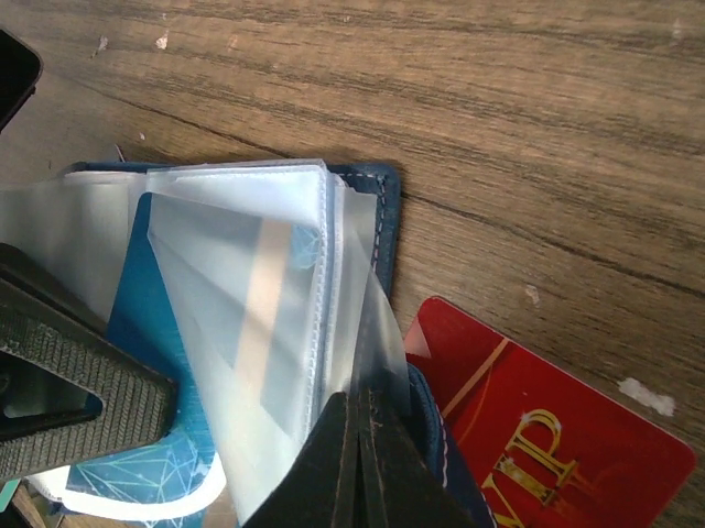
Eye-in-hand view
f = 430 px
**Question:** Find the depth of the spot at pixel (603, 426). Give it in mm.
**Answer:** 78 mm

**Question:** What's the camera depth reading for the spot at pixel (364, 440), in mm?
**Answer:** 71 mm

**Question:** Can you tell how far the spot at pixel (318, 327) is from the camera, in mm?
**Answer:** 94 mm

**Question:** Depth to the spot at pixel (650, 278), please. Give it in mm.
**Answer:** 74 mm

